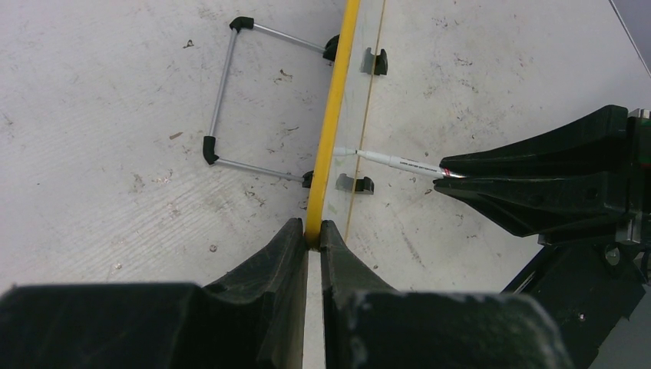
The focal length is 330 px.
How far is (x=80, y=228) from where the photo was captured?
27.4 cm

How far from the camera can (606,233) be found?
0.20 meters

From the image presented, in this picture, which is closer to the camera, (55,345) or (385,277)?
(55,345)

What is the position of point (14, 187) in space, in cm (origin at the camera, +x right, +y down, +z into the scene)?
(-24.8, -0.1, 26.3)

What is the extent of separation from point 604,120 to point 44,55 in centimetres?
42.0

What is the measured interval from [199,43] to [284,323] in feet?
1.07

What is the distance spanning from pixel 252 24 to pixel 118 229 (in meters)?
0.24

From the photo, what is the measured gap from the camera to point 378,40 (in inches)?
15.41

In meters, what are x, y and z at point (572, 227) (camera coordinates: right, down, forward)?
(0.165, 0.026, 0.218)

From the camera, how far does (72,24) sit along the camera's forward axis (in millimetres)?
291

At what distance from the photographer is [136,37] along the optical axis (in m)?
0.31

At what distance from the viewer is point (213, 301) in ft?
0.13

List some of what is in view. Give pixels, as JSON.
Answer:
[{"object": "silver wire stand", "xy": [219, 99]}]

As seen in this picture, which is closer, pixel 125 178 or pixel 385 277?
pixel 125 178

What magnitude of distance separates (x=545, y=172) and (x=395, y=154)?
6.62 inches

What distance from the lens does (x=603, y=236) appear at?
0.20 meters

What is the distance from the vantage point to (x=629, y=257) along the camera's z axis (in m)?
0.48

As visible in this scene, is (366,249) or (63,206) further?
(366,249)
